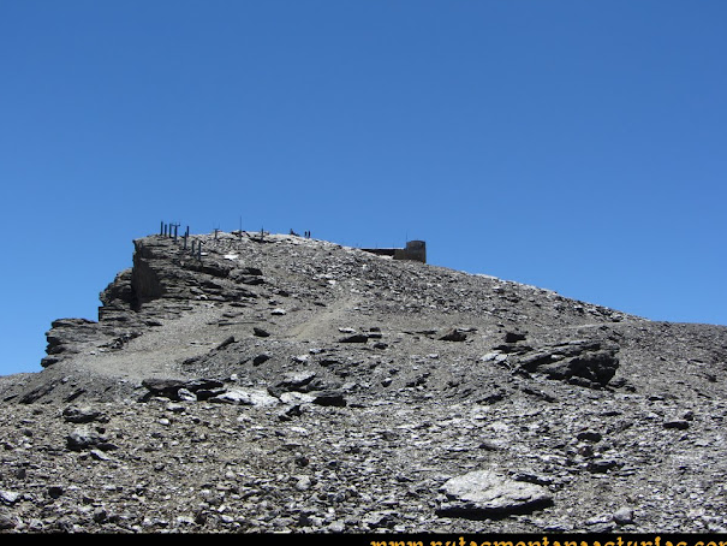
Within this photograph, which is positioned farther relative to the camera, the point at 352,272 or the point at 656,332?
the point at 352,272

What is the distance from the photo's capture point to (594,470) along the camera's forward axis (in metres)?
16.8

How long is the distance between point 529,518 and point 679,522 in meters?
2.14

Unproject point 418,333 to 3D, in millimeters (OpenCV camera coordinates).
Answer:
(1899, 2085, 34025)

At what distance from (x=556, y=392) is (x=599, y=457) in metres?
6.24

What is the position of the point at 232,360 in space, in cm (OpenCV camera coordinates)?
(-382, 254, 2885)

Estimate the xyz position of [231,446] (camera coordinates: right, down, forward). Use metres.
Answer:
(-2.35, 3.09, 17.63)

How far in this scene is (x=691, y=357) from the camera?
34871 mm

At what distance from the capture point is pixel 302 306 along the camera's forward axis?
131ft

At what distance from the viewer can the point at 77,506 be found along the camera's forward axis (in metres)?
14.1

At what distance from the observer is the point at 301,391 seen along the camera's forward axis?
2485 cm

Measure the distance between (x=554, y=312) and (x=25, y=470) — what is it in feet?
110

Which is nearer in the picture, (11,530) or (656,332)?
(11,530)

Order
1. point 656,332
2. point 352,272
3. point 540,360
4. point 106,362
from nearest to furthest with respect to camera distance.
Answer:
point 540,360
point 106,362
point 656,332
point 352,272

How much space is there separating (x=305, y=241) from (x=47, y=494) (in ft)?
134

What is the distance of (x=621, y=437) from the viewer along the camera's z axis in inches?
730

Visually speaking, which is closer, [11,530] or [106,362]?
[11,530]

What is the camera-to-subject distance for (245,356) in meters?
28.8

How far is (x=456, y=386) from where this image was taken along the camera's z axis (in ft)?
80.3

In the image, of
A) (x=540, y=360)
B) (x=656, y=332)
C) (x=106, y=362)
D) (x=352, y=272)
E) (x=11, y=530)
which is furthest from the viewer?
(x=352, y=272)

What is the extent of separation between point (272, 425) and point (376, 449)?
2599mm

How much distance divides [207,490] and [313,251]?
1414 inches

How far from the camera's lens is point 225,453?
17128 mm
